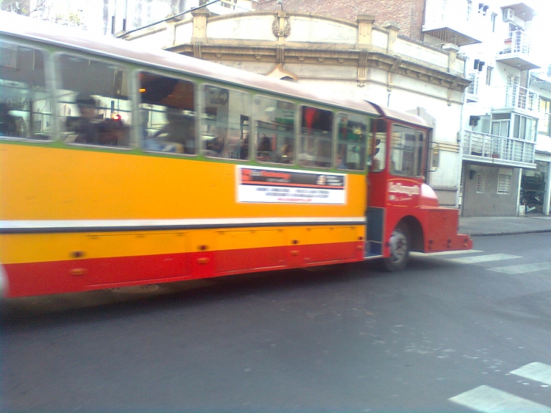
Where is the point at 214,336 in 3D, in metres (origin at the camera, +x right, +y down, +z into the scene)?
(-0.63, 1.35, 5.28)

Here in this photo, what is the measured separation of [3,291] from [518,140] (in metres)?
29.3

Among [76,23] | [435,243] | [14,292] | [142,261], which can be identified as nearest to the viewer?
[14,292]

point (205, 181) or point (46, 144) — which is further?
point (205, 181)

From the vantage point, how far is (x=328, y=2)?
1062 inches

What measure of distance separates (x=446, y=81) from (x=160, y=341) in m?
20.4

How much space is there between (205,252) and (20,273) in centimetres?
221

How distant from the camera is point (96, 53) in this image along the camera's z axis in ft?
18.1

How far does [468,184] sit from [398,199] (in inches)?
770

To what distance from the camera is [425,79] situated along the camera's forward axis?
70.0 ft

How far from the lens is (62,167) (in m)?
5.26

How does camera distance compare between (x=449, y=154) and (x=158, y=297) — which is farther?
(x=449, y=154)

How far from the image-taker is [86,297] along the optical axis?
663 centimetres

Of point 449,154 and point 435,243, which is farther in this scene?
point 449,154

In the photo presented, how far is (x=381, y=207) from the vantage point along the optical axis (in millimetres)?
9033

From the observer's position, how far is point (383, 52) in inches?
753

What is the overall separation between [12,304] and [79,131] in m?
2.37

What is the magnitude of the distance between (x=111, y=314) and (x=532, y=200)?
33.3 m

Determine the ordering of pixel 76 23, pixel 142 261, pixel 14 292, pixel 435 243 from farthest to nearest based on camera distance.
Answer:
pixel 76 23
pixel 435 243
pixel 142 261
pixel 14 292

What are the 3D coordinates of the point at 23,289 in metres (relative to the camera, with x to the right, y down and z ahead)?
(-2.50, 0.83, 5.06)

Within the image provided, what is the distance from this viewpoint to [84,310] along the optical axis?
19.9 feet

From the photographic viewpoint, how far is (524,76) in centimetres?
3162

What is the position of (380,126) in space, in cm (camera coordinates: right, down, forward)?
(187, -142, 907)
